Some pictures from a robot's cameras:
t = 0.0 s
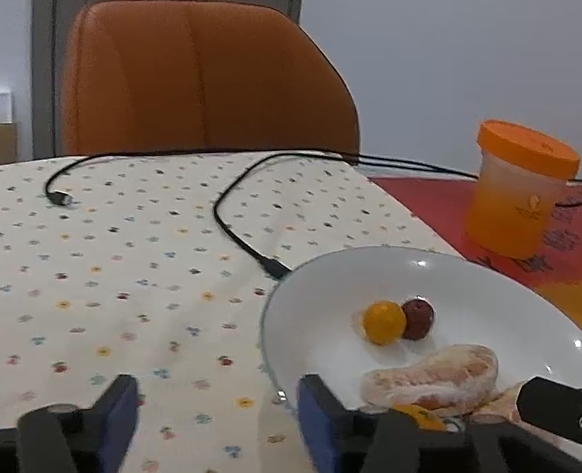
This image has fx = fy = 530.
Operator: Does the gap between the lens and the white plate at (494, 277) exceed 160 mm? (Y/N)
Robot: Y
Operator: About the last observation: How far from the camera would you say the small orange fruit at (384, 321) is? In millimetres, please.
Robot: 292
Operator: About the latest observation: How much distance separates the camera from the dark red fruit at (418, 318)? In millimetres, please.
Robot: 301
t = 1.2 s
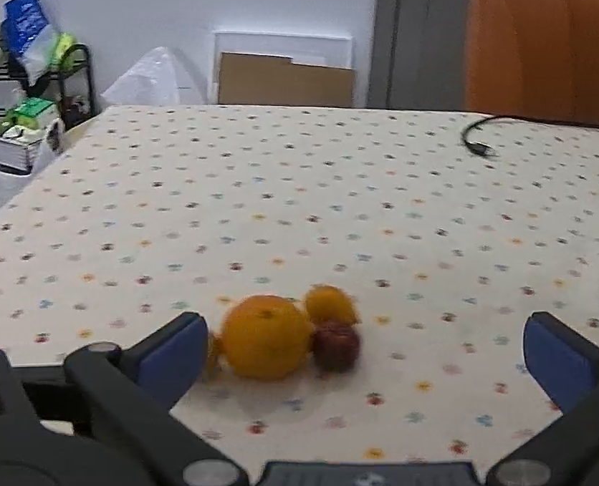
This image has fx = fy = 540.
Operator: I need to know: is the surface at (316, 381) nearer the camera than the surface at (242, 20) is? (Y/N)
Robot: Y
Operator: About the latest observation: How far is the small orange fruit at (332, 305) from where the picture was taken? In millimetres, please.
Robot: 268
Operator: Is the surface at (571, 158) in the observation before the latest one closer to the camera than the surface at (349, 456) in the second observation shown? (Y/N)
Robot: N
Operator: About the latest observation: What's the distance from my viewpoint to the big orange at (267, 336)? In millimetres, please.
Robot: 235
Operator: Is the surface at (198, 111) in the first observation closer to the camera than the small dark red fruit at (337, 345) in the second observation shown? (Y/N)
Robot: N
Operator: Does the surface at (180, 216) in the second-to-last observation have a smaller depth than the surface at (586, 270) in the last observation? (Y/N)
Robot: N
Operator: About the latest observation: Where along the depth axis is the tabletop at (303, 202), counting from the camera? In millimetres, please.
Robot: 386
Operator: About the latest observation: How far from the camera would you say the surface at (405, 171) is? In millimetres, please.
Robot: 428
